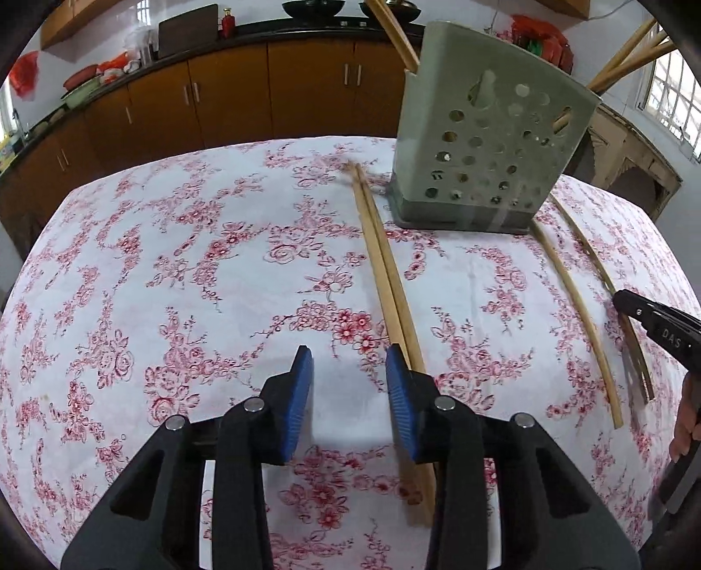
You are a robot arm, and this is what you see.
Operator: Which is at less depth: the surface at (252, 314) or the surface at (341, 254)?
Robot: surface at (252, 314)
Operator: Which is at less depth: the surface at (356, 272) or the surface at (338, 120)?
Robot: surface at (356, 272)
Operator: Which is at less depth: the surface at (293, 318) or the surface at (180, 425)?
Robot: surface at (180, 425)
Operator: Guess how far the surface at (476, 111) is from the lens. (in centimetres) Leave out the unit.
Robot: 11.7
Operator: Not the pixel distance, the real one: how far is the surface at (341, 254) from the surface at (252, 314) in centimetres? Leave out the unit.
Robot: 6.7
